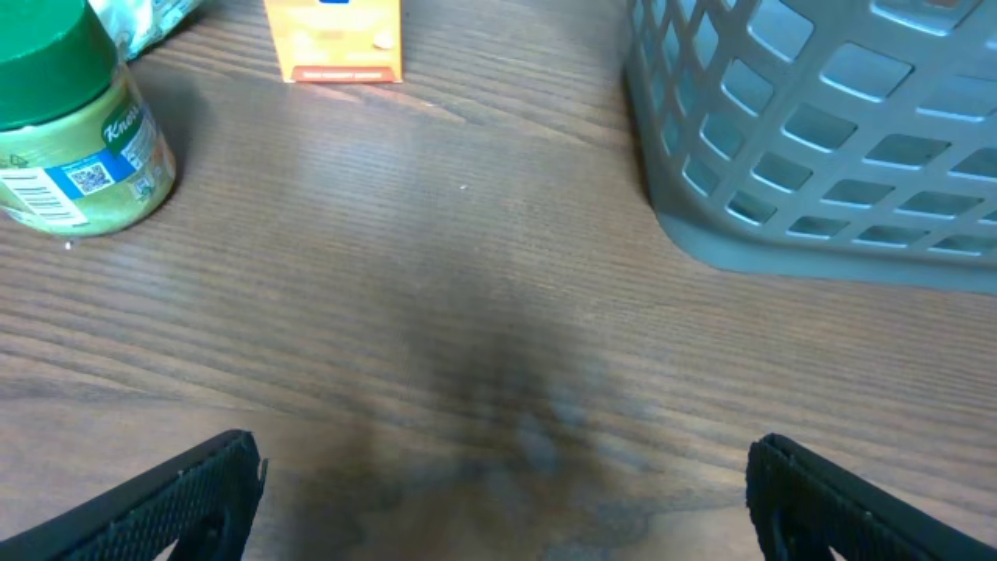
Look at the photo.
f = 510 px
Prompt: How is the green-lidded jar positioned relative to the camera? Give its x, y, z in centimetres, where the axes are x right, y down, z forward.
Response: (-16.0, -4.2, 19.2)

